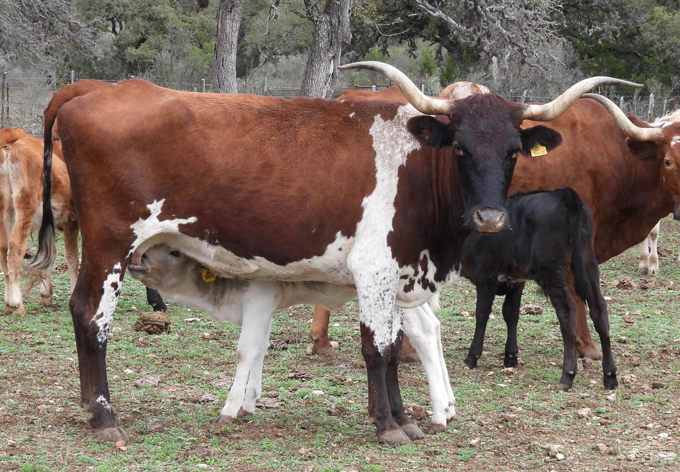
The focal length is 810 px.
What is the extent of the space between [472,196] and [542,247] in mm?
2000

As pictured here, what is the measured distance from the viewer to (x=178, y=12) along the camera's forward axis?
34125 mm

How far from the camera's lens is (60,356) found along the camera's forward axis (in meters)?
7.36

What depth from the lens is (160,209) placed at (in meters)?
5.30

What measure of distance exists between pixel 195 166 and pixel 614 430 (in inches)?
137

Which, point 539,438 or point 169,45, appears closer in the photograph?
point 539,438

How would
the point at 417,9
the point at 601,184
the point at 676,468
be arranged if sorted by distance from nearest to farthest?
1. the point at 676,468
2. the point at 601,184
3. the point at 417,9

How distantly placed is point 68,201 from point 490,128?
6.18m

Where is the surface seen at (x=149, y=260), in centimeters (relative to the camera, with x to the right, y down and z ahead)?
(-135, 17, 577)

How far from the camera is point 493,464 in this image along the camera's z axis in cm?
507

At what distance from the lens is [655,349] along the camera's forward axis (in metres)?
8.09

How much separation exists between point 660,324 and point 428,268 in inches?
183

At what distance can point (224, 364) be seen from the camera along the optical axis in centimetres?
736

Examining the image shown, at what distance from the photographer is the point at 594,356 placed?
7.82 m

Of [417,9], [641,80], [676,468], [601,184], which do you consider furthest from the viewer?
[641,80]

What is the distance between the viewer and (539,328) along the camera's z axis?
9.12m

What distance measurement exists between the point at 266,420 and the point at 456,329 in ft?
11.8

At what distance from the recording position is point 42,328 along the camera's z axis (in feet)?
27.7

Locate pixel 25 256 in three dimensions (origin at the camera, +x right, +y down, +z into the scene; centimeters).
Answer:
(-481, 32, 1241)

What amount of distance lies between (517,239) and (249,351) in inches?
103

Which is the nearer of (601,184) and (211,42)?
(601,184)

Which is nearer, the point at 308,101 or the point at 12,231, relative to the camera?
the point at 308,101

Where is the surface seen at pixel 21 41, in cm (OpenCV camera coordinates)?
(-697, -425, 1772)
